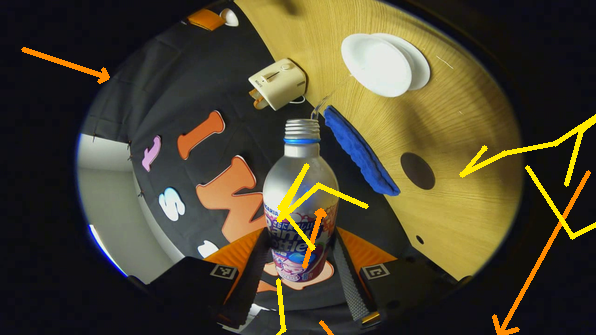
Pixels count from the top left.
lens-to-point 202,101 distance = 20.3 inches
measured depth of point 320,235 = 3.9 inches
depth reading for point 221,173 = 22.6 inches
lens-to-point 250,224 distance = 21.7 inches
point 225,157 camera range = 23.3 inches
